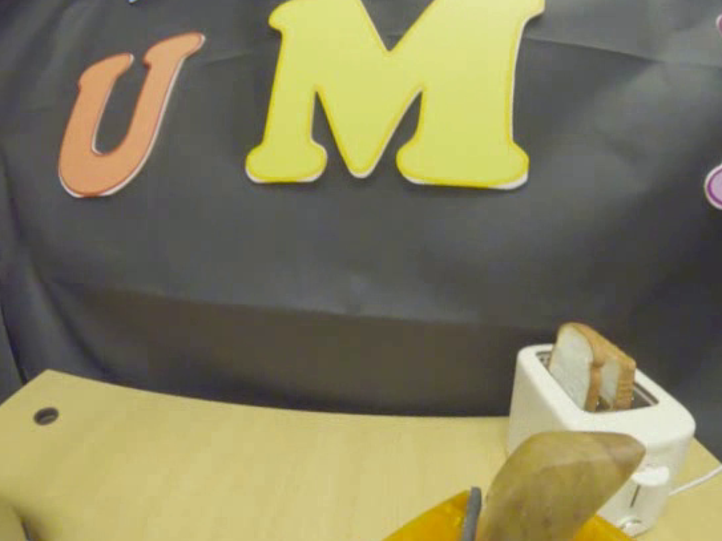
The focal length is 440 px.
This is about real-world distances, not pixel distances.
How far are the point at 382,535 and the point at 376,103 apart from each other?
0.53 metres

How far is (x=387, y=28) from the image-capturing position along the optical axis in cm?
48.6

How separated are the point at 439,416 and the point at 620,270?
33.2 cm

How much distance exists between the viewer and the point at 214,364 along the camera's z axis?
62.2 centimetres

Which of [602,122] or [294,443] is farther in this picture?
[294,443]

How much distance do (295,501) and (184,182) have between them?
489 millimetres

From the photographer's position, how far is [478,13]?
44.8 cm

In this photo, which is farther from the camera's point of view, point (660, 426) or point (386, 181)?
point (386, 181)

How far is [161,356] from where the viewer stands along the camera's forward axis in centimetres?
64.9

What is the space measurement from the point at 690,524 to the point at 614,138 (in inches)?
19.64

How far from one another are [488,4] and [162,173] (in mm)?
506

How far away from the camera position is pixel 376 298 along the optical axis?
0.53 meters

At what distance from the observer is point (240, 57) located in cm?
55.6

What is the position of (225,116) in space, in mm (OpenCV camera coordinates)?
(-206, -246, 566)

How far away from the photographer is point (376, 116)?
0.50m

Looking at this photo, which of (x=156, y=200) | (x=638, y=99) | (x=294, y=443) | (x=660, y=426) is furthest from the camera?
(x=156, y=200)

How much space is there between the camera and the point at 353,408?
58.9 cm

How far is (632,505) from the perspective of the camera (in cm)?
25.8

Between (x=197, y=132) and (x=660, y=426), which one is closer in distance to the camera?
(x=660, y=426)

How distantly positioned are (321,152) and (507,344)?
0.35 metres

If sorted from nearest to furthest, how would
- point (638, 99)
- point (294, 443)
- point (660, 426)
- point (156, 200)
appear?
point (660, 426) → point (638, 99) → point (294, 443) → point (156, 200)

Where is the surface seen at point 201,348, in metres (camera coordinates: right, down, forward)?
(-0.247, 0.119, 0.620)

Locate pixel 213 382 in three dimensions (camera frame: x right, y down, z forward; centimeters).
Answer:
(-23.9, 17.9, 63.3)
